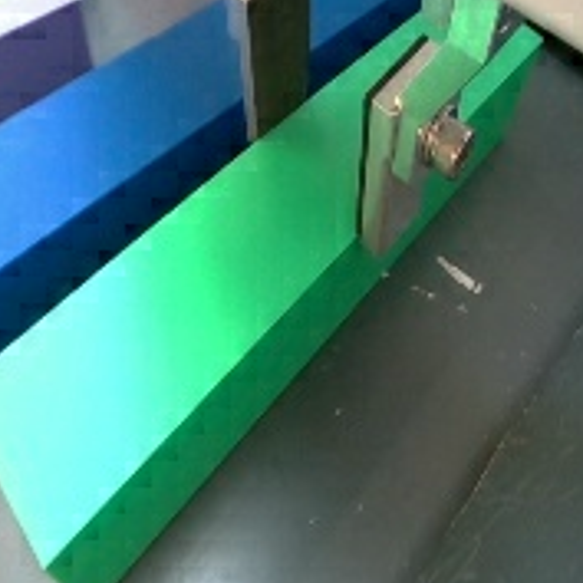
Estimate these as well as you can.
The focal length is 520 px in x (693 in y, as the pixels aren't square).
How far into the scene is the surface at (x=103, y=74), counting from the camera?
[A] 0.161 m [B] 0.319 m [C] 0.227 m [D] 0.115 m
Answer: A
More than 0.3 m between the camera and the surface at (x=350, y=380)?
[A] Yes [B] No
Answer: B
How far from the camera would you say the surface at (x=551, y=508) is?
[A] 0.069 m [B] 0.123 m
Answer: B
